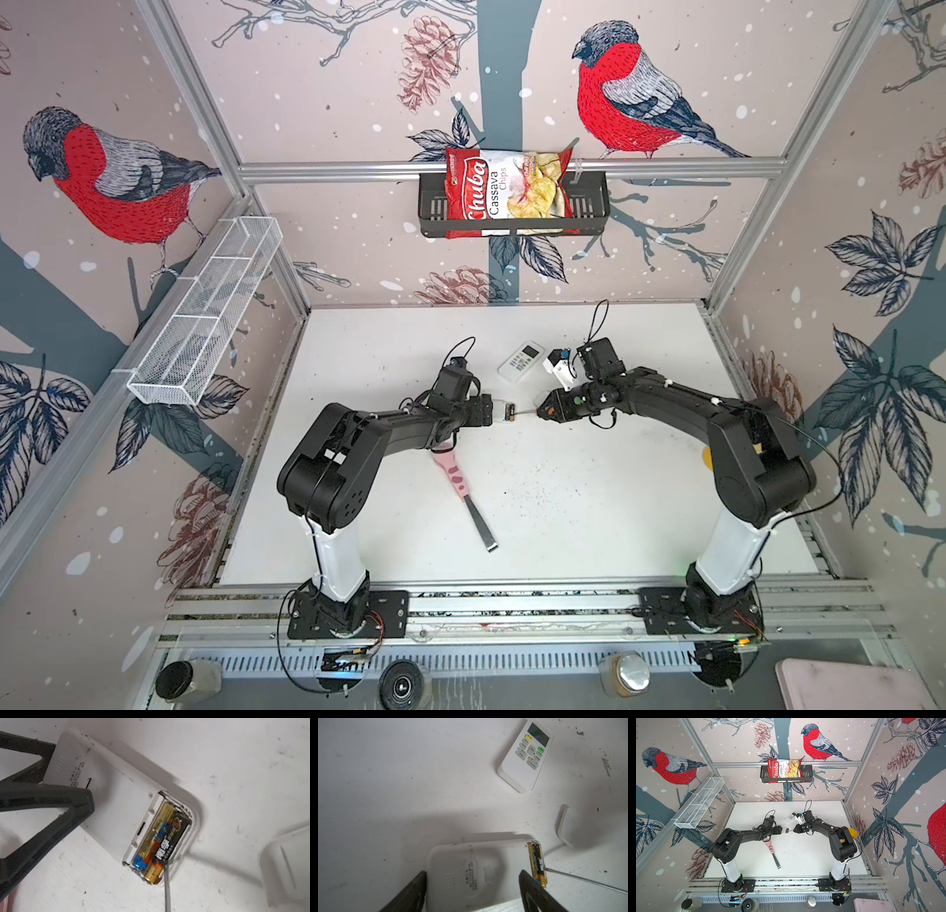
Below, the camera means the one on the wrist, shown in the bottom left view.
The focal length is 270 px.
what depth is the spot at (159,795) at
[centimetres] Tell me briefly.
About 16.0 cm.
does the batteries located at (162,840) sit closer to the lens than the spot at (146,771) does
Reply YES or NO.
YES.
Please give distance of the batteries located at (162,840) from the spot at (168,788). [centimetres] Tell me briefly.
Looks like 3.5 cm.
